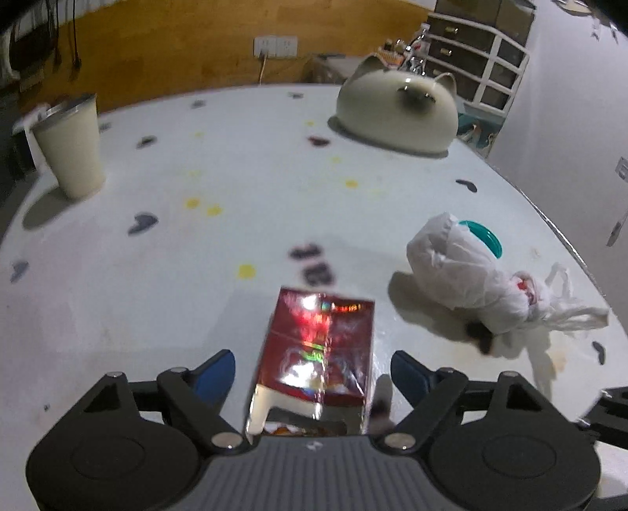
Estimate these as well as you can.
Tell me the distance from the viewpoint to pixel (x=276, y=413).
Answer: 12.0 cm
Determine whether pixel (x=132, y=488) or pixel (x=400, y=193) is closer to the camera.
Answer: Pixel (x=132, y=488)
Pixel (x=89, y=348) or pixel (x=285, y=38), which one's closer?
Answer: Pixel (x=89, y=348)
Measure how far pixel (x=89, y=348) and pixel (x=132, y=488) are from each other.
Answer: 16.1 cm
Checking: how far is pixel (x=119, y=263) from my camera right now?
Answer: 19.7 cm
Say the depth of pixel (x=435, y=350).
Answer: 17.9 cm
